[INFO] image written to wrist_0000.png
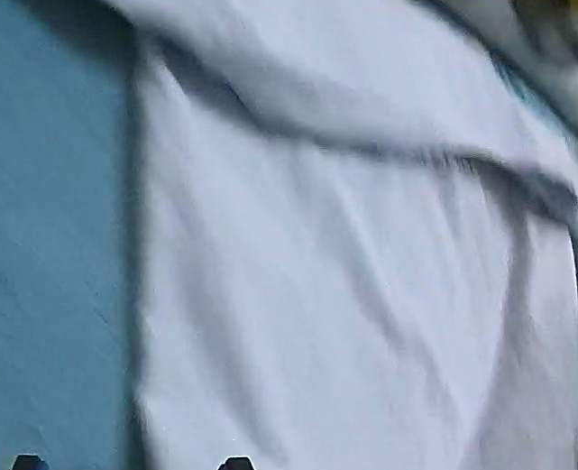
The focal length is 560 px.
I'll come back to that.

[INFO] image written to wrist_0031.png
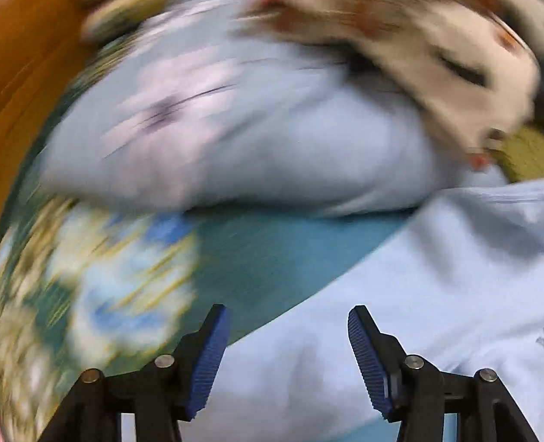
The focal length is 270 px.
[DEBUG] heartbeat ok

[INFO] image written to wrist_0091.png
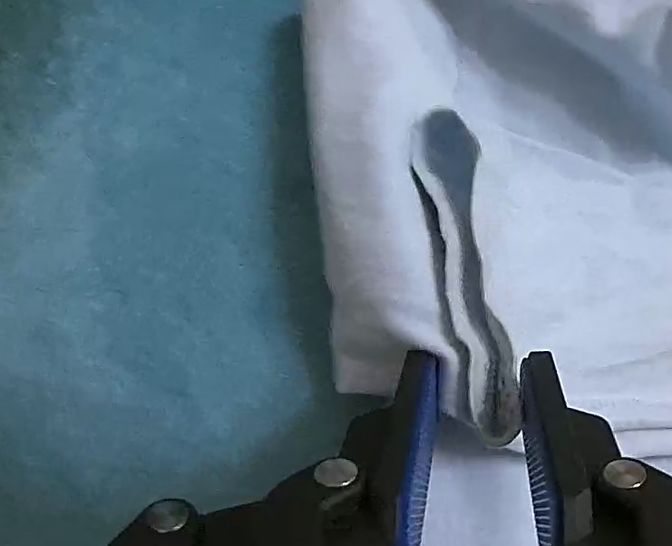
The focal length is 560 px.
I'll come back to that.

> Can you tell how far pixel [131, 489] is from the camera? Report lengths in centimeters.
roughly 16.2 centimeters
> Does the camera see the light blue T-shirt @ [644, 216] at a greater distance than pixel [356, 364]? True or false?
true
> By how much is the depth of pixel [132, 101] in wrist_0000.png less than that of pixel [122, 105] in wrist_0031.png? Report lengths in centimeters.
5.3 centimeters
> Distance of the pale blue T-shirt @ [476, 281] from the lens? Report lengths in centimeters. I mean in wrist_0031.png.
roughly 16.0 centimeters
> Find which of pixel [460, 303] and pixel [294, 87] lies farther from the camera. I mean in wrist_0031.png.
pixel [294, 87]
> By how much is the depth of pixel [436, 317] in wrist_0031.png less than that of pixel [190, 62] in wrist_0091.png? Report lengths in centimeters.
3.8 centimeters
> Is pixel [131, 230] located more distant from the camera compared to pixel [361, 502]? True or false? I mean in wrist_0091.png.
true
